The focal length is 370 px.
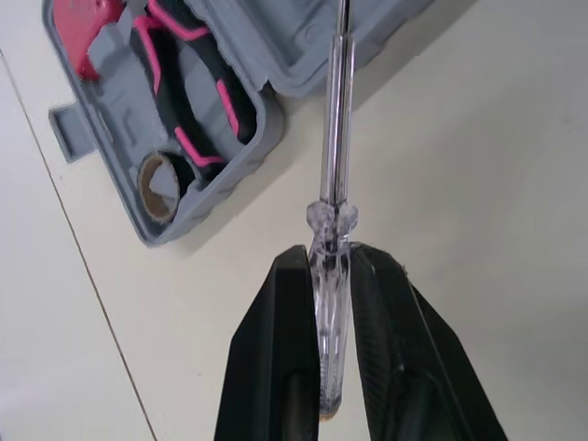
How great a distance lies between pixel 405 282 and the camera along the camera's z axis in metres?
0.076

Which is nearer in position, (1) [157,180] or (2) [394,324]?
(2) [394,324]

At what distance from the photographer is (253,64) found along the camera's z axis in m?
0.154

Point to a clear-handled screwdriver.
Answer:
(333, 164)

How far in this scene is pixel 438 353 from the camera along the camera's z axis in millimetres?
62

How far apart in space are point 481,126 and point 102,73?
0.225 metres

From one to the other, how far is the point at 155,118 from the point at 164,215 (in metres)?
0.054

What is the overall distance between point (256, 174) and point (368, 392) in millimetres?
130

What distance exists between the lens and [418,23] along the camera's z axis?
132mm

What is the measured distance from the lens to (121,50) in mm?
218

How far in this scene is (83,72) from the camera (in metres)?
0.243

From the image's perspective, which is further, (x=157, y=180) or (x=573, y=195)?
(x=157, y=180)

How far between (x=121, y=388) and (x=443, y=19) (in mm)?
332

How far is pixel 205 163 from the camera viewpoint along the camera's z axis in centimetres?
18.0

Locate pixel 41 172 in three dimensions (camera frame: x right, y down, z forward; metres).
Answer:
(-0.235, -0.045, 0.341)

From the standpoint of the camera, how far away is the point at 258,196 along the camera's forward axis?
0.187 m

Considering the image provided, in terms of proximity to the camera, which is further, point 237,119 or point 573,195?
point 237,119

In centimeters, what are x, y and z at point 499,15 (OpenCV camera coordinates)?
(6.7, -6.7, 11.8)
